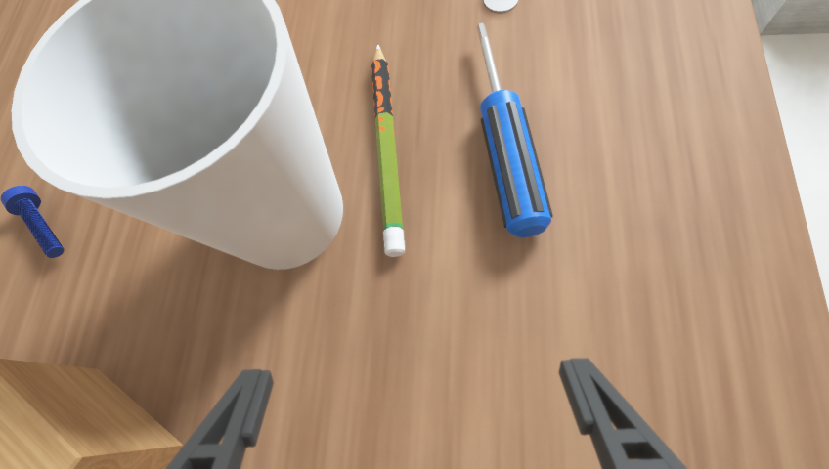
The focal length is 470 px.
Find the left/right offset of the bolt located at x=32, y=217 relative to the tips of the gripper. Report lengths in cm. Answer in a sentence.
The side offset from the fingertips to the bolt located at x=32, y=217 works out to 19.3 cm left.
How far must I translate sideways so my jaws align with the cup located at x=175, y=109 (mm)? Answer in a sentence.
The left/right gap between the gripper fingers and the cup located at x=175, y=109 measures 94 mm left.
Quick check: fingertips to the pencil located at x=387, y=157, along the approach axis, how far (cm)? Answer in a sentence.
The along-axis distance from the fingertips to the pencil located at x=387, y=157 works out to 13.6 cm.
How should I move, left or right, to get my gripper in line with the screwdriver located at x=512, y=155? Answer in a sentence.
To center on the screwdriver located at x=512, y=155, the arm must translate right.
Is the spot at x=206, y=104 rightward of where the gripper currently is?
no
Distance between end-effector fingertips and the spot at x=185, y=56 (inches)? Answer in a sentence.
The gap from the gripper tips to the spot at x=185, y=56 is around 5.8 in.
